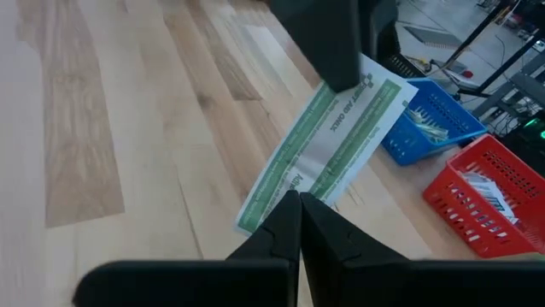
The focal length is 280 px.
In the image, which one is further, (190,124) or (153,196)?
(190,124)

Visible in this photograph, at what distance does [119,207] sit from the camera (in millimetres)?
204

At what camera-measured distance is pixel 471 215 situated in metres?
0.29

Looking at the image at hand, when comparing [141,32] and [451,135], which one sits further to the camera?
[451,135]

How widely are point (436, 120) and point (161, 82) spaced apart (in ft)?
1.32

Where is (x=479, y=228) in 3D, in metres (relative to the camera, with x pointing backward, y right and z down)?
(-0.286, 0.217, 0.079)

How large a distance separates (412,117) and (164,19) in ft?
1.22

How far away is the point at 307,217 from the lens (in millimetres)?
84

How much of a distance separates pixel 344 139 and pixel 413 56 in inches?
143.70

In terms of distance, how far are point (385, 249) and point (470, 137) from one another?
370 millimetres

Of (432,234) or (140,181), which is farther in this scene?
(432,234)

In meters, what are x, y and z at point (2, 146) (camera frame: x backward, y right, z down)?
(-0.204, -0.200, -0.005)

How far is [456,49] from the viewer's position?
144.25 inches

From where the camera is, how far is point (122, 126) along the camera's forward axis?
251 millimetres

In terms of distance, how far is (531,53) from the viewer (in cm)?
240.3

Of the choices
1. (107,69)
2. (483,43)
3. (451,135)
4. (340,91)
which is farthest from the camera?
(483,43)

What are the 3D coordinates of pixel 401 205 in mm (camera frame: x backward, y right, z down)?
(-310, 145, 59)

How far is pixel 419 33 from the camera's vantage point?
3705 millimetres

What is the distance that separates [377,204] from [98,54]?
1.132 feet

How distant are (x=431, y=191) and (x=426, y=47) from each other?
388.0 centimetres

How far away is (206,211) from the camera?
22.6 cm

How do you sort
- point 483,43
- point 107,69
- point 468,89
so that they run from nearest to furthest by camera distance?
point 107,69 → point 468,89 → point 483,43

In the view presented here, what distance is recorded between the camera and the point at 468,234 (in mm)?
300
